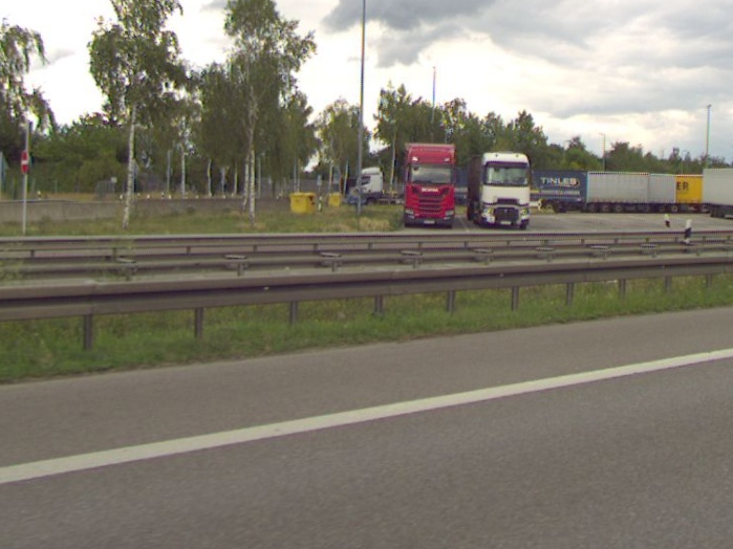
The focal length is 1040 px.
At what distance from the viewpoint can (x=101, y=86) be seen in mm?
36727

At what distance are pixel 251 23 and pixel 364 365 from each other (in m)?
32.6

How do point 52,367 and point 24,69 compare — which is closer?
point 52,367

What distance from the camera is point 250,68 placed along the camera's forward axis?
41.6m

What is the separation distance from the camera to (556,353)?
10671 mm

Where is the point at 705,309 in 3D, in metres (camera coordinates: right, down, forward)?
(4.91, 0.47, 15.55)

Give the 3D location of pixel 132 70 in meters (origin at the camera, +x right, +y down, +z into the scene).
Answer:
(-8.79, -7.33, 38.12)

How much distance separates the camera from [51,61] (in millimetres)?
34583

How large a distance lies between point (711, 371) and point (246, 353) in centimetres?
436

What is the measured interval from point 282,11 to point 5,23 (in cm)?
1191

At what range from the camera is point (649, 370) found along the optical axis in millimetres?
9790

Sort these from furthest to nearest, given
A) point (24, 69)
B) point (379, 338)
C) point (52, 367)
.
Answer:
point (24, 69), point (379, 338), point (52, 367)

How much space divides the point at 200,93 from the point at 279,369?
32.6 m

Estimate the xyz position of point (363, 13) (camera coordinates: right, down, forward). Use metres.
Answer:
(-0.18, -12.84, 52.51)

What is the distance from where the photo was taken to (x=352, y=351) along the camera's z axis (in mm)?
10733

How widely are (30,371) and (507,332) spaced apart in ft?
18.8

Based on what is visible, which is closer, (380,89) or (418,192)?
(418,192)

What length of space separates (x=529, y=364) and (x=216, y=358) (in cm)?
296

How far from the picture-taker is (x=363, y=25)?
2069 inches

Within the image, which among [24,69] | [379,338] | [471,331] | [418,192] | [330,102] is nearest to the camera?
[379,338]

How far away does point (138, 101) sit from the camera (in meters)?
37.6

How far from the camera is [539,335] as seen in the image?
39.8 ft

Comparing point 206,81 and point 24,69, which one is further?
point 206,81
